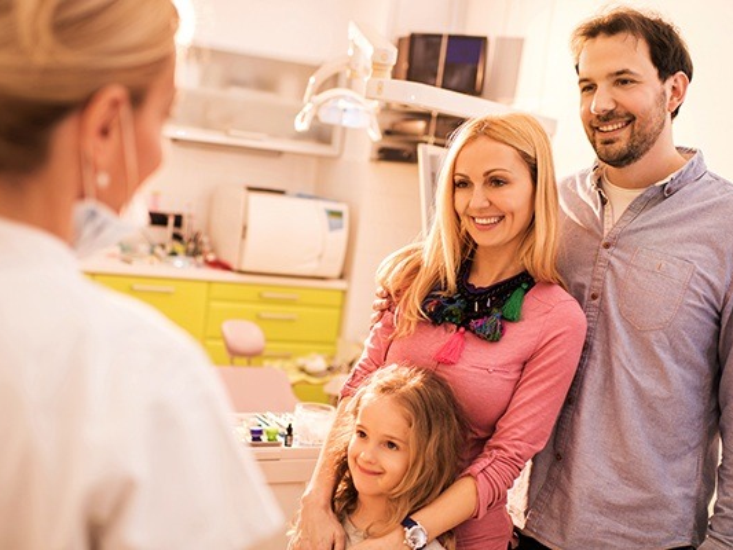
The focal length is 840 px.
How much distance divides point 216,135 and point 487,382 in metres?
3.44

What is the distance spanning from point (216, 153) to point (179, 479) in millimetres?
4514

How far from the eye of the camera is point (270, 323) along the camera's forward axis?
4.60 meters

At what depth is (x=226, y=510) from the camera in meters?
0.80

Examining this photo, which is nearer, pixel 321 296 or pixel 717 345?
pixel 717 345

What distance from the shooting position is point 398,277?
1.90 meters

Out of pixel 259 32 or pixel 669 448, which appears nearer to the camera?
pixel 669 448

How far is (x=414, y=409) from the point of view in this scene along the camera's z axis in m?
1.64

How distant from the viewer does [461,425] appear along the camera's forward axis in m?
1.69

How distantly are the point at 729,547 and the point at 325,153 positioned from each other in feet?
12.2

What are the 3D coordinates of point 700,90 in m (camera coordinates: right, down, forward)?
(1.11, -0.62, 2.81)

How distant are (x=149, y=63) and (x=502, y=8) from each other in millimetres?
3760

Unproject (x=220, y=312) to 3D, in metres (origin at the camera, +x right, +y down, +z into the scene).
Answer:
(-0.78, 0.20, 4.49)

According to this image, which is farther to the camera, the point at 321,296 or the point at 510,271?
the point at 321,296

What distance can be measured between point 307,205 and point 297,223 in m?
0.13

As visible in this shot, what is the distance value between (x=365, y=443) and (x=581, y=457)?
1.43 feet

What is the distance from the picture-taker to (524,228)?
5.71 feet

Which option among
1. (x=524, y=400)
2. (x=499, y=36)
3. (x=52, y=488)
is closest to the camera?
(x=52, y=488)

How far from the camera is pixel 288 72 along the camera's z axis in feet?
16.3

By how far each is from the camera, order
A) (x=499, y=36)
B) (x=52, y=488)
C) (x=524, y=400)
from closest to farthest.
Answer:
(x=52, y=488)
(x=524, y=400)
(x=499, y=36)

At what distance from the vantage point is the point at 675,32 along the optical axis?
176 cm

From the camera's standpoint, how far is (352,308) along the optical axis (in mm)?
4683

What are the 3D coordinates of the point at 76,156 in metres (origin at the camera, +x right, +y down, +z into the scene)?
(-0.26, -0.11, 0.77)
